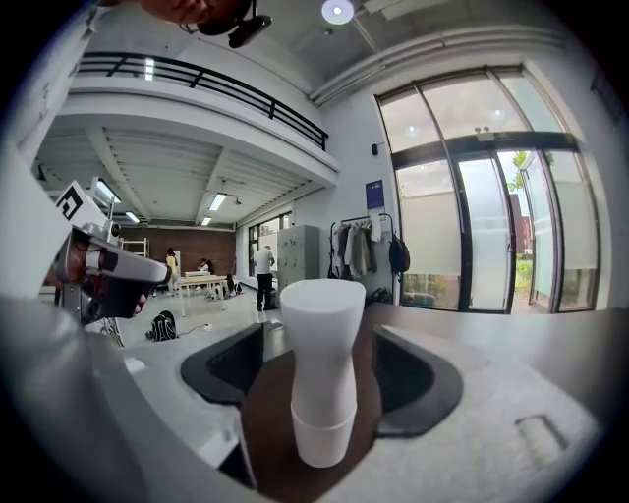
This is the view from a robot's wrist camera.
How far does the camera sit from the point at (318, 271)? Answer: It's 2.94 metres away.
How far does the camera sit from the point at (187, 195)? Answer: It's 2.87 metres away.
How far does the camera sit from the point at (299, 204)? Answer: It's 3.39 metres away.
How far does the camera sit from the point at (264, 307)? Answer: It's 3.30 metres away.
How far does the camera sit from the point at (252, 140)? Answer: It's 1.45 metres away.
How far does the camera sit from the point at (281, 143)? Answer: It's 1.74 metres away.
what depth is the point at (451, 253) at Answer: Roughly 1.69 metres.
